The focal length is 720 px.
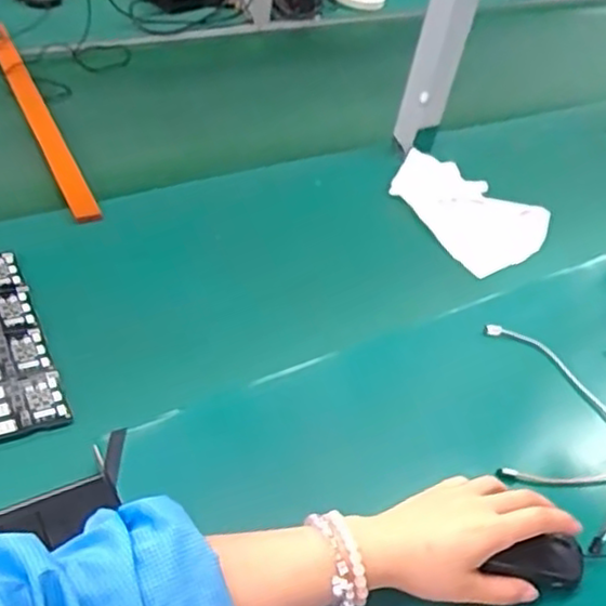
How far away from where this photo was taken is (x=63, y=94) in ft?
3.314

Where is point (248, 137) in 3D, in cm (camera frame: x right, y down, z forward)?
(-8.0, -23.8, 105.3)

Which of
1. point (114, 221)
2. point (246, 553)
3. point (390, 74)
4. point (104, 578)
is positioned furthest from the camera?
point (390, 74)

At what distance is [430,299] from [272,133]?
43.5 centimetres

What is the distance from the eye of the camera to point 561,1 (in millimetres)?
1590

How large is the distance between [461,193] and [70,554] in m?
0.676

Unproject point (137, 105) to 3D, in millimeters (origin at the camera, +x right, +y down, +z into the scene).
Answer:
(-240, -285, 1049)

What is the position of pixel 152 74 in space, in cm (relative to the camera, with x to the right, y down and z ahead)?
(-23.0, -34.6, 110.2)

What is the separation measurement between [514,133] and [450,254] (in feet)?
1.110

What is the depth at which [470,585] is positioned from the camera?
0.480 metres

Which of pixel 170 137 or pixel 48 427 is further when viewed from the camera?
pixel 170 137

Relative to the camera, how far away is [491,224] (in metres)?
0.891

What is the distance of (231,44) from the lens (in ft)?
3.969

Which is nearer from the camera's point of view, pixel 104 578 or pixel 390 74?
pixel 104 578

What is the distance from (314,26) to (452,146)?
0.434 meters

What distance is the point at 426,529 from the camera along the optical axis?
482 millimetres

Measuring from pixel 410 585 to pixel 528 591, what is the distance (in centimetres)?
8.8

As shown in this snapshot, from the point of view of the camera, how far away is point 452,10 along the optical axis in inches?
34.71

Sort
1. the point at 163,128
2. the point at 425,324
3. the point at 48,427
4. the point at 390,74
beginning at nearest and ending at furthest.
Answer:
the point at 48,427 < the point at 425,324 < the point at 163,128 < the point at 390,74

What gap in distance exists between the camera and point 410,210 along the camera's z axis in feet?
2.941

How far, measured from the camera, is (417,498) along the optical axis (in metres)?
0.521

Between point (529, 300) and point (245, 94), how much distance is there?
0.588 metres
